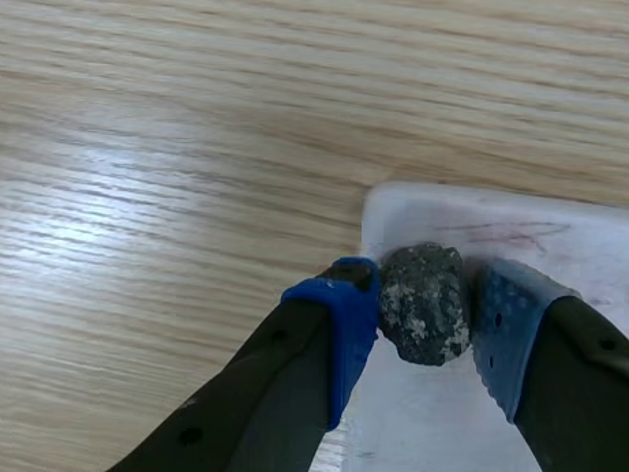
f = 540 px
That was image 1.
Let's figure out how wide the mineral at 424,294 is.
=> 2 cm
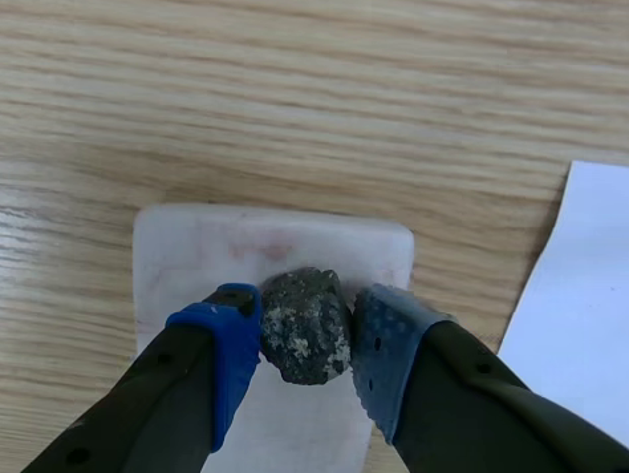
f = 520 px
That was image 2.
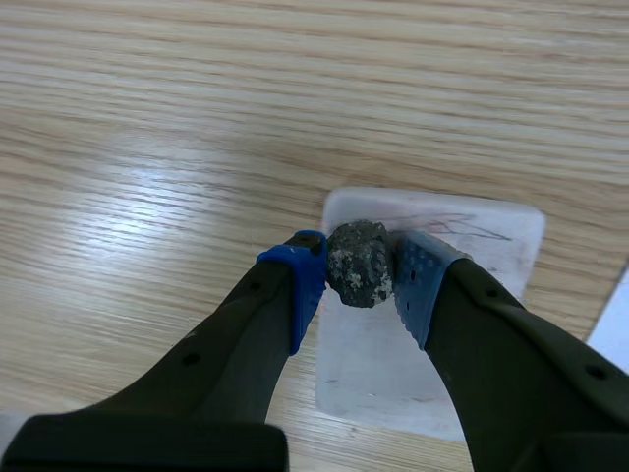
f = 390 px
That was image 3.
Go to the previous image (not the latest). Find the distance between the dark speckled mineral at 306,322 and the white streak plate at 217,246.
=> 3 cm
